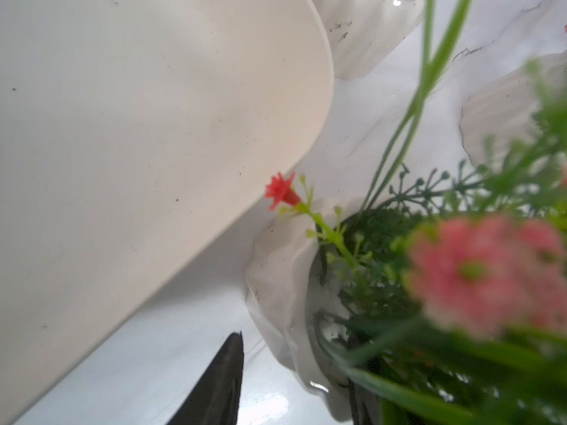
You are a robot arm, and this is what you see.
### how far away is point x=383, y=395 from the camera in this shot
2.5 inches

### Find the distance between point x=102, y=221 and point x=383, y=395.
5.9 inches

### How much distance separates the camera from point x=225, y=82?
6.5 inches

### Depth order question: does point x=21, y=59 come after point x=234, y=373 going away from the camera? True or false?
True

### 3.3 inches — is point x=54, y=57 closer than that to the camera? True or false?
False

